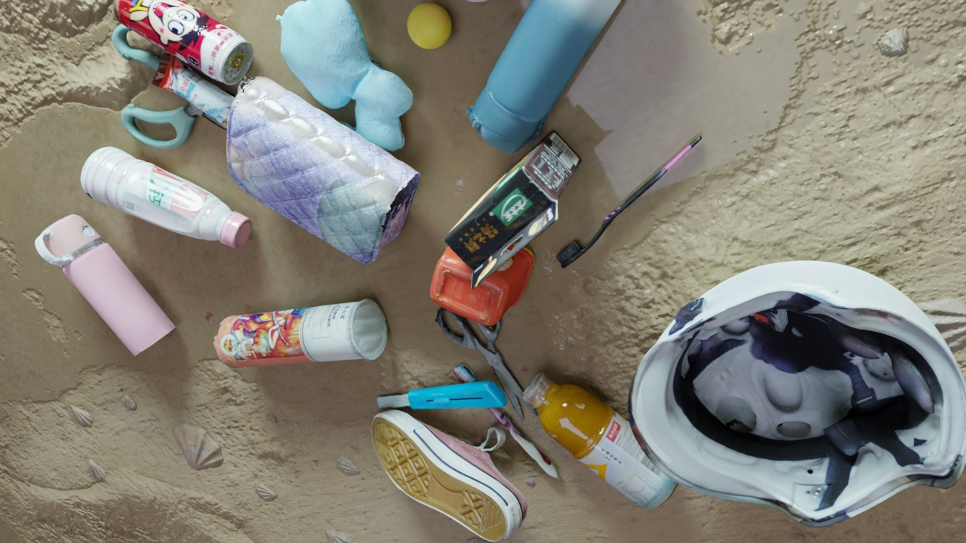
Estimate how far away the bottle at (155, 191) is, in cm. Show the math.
Opposite edges: (83, 165), (249, 236)
Actual size parallel to the image plane ≈ 21.5 cm
Size in the image = sqrt((249 - 83)^2 + (236 - 165)^2) = 181 px
Focal length ≈ 690 px
Depth = focal length * actual size / size in the image = 690 * 21.5 / 181 = 82.0 cm
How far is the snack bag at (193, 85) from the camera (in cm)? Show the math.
Opposite edges: (158, 67), (229, 112)
Actual size parallel to the image plane ≈ 9.0 cm
Size in the image = sqrt((229 - 158)^2 + (112 - 67)^2) = 84 px
Depth = focal length * actual size / size in the image = 690 * 9.0 / 84 = 73.9 cm
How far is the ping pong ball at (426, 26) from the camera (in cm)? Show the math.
Opposite edges: (429, 2), (429, 49)
Actual size parallel to the image plane ≈ 4.3 cm
Size in the image = 49 - 2 = 47 px
Depth = focal length * actual size / size in the image = 690 * 4.3 / 47 = 63.1 cm
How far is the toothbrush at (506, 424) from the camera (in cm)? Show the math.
Opposite edges: (457, 365), (556, 479)
Actual size parallel to the image plane ≈ 18.2 cm
Size in the image = sqrt((556 - 457)^2 + (479 - 365)^2) = 151 px
Depth = focal length * actual size / size in the image = 690 * 18.2 / 151 = 83.2 cm
